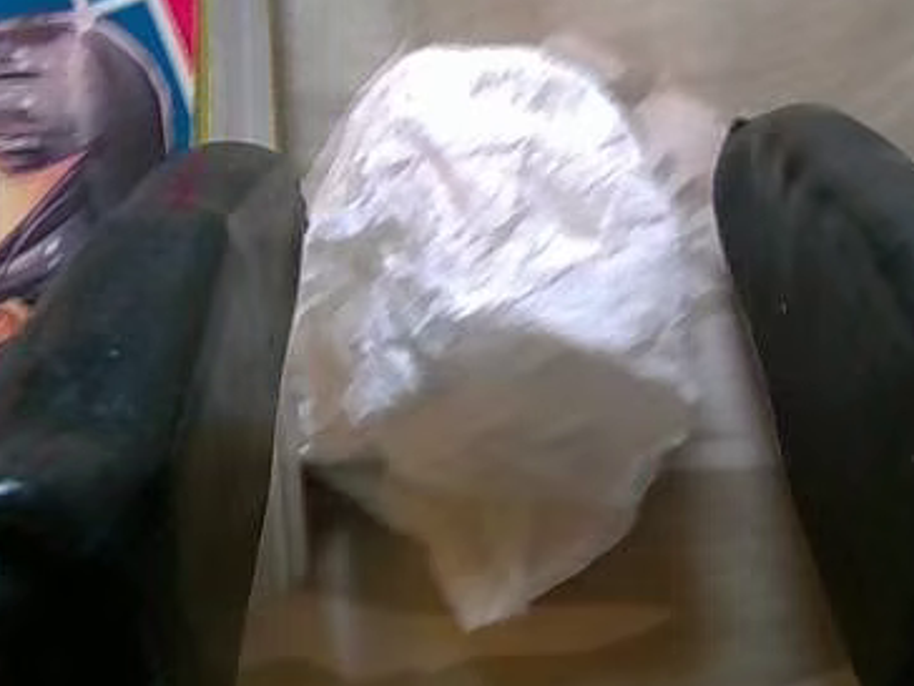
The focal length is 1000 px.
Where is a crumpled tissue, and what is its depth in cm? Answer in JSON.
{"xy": [488, 310], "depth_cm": 9.2}
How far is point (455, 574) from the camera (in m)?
0.11
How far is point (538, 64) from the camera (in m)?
0.11
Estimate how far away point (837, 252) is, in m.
0.08
